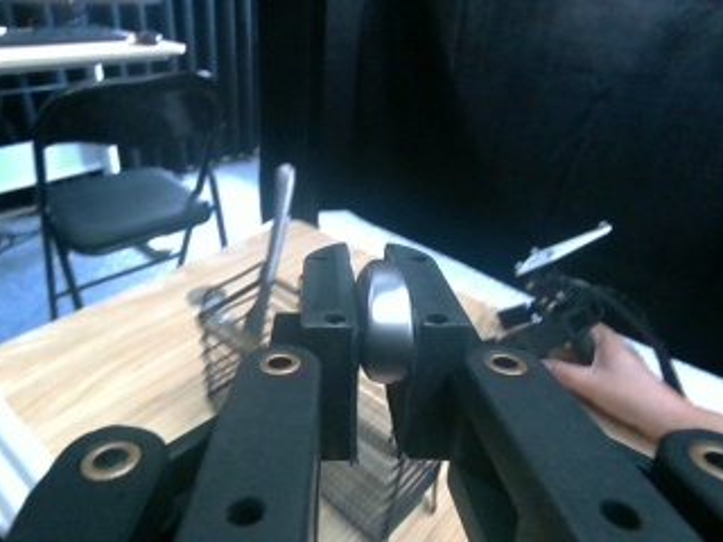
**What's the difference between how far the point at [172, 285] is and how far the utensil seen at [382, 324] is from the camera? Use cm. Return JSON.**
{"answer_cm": 54.3}

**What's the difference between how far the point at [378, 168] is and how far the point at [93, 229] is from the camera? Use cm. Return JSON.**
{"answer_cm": 66.9}

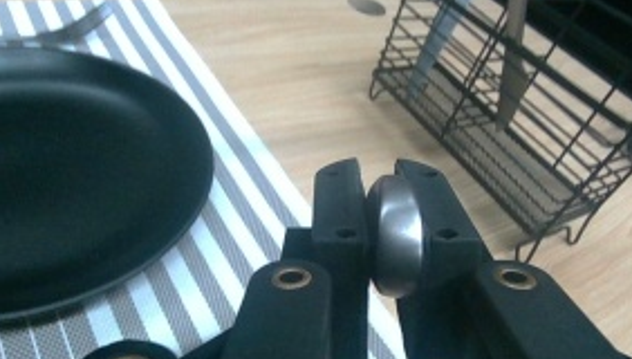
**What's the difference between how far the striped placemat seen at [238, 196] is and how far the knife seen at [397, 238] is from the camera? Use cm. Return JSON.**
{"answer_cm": 24.6}

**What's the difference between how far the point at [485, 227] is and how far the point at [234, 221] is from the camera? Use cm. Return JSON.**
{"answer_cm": 5.4}

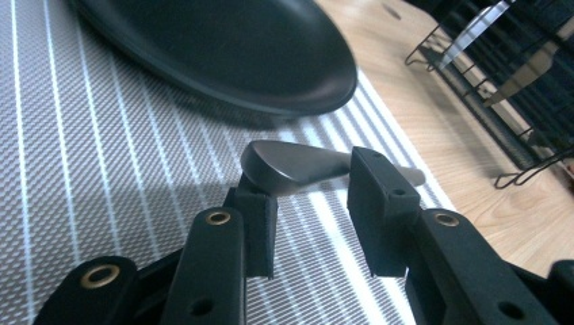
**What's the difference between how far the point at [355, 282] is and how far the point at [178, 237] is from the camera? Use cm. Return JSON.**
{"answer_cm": 3.3}

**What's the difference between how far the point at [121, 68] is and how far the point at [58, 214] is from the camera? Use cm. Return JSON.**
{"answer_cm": 5.1}

